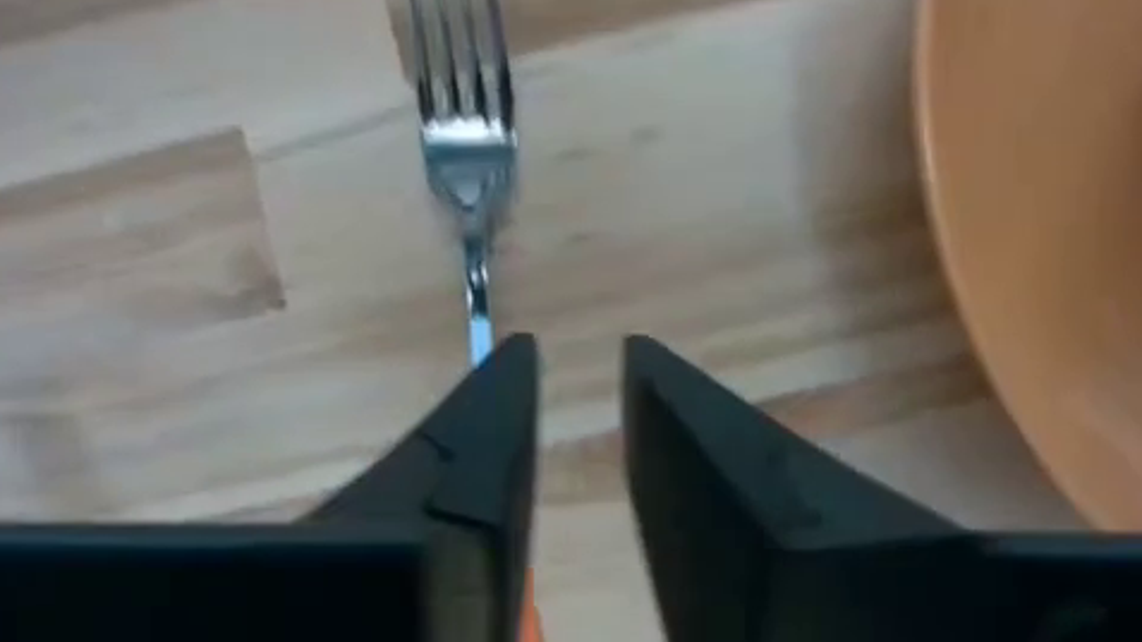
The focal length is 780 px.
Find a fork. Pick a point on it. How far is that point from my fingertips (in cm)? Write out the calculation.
Where the fingertips would meet: pixel (592, 375), depth ≈ 11.0 cm
Fork: pixel (458, 56), depth ≈ 18.1 cm
Forward = object depth − fingertip depth = 18.1 − 11.0 = 7.1 cm
Right of the fingertips ≈ -2.5 cm
Down from the fingertips ≈ -6.2 cm
Distance = √(forward² + right² + down²) = √(7.1² + (-2.5)² + (-6.2)²) = 9.8 cm
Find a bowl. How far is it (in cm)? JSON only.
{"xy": [1097, 185], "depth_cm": 17.3}
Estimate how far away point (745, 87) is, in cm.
17.8
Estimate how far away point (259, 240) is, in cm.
18.5
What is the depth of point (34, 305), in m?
0.189
